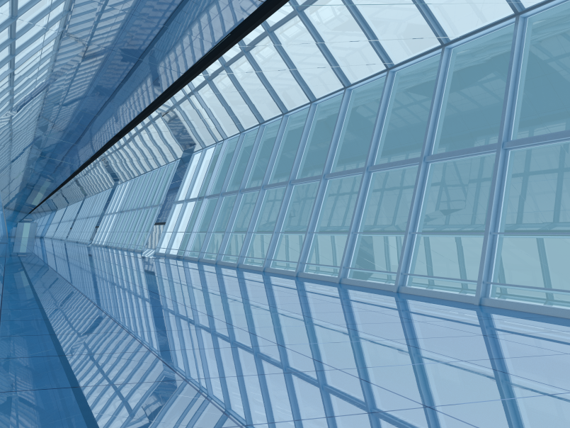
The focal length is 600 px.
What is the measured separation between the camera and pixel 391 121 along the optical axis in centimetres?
4283

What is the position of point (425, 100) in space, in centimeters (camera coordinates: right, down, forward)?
(1068, -830, 4514)

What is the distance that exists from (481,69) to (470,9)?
42.7 metres

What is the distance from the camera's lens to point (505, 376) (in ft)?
13.9

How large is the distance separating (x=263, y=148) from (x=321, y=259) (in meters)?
7.90

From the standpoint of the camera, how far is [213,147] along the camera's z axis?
968 inches

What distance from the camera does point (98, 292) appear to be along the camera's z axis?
30.7ft

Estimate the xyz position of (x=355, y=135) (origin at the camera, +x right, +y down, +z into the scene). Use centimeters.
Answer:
(478, -513, 4078)

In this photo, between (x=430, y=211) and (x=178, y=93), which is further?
(x=430, y=211)

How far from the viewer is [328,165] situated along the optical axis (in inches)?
583

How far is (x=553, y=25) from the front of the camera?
167 feet

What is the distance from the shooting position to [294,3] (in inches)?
280

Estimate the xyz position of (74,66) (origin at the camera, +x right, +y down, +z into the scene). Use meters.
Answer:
(-4.18, -2.83, 11.67)

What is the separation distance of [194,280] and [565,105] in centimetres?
4754

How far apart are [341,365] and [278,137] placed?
47.8ft

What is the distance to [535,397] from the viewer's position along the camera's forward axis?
373 centimetres

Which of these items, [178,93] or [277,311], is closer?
[277,311]

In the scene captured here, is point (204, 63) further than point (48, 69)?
No

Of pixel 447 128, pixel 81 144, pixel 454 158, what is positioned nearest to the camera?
pixel 454 158

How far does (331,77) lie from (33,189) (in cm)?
3878

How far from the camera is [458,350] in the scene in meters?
5.18

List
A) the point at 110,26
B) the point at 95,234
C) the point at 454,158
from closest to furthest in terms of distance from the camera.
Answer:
1. the point at 110,26
2. the point at 454,158
3. the point at 95,234

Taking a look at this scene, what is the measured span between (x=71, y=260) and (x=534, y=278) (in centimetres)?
3819
